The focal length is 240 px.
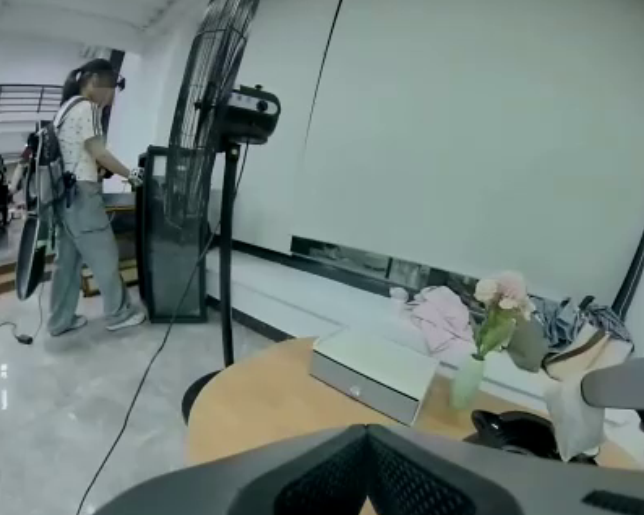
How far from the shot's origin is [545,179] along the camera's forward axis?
2.549 ft

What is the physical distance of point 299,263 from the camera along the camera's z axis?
168.6 cm

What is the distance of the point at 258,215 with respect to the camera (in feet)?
5.441

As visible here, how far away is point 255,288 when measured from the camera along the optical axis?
4.845 feet

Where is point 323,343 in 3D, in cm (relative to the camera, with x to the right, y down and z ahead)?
(0.0, 17.7, 48.7)

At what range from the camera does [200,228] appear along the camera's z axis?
1.493 metres

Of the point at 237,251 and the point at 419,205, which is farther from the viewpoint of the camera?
the point at 237,251

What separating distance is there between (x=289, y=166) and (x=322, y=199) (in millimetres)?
308

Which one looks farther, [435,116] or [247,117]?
[435,116]

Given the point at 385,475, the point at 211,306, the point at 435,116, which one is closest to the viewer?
the point at 385,475

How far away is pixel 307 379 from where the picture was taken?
0.470 metres

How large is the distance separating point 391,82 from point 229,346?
1.385m

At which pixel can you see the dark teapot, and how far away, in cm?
(508, 436), 13.6 cm

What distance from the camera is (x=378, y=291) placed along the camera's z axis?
4.473ft

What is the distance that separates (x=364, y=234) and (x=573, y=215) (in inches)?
38.70

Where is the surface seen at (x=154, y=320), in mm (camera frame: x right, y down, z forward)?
(-1125, 370, 1491)

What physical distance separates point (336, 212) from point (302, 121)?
1.920 feet

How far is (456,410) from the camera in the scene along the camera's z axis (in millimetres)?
392

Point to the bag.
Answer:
(570,415)
